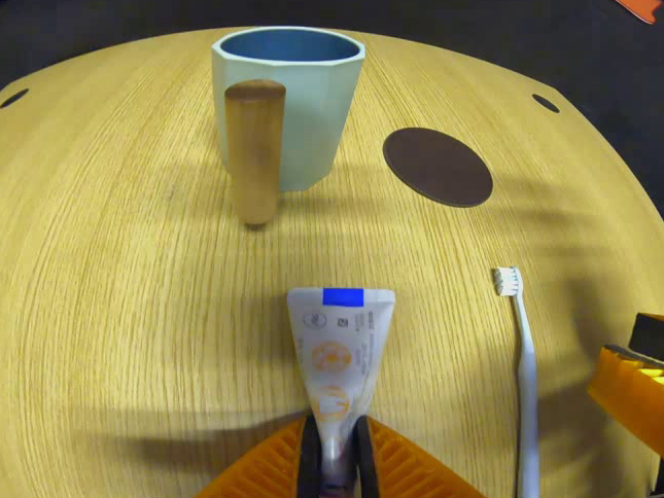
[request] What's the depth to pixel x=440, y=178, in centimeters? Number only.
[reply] 24
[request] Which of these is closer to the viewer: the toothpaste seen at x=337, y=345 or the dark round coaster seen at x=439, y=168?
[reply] toothpaste
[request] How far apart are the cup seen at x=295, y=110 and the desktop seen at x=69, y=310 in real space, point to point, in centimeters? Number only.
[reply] 18
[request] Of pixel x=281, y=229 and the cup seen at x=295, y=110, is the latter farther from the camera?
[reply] no
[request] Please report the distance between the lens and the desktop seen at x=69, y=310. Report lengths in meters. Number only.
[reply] 0.15
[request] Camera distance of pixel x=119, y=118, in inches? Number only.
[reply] 10
